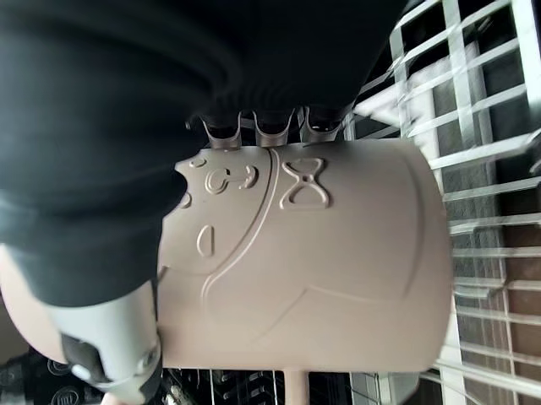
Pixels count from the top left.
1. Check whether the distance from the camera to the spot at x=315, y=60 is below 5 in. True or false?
True.
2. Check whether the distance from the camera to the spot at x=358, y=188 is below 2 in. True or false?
False.
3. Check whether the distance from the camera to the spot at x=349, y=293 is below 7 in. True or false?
True.
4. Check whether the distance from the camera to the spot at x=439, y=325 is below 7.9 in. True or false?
True.
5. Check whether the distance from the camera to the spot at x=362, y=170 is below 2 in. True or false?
False.
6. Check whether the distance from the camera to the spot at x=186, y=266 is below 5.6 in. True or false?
True.
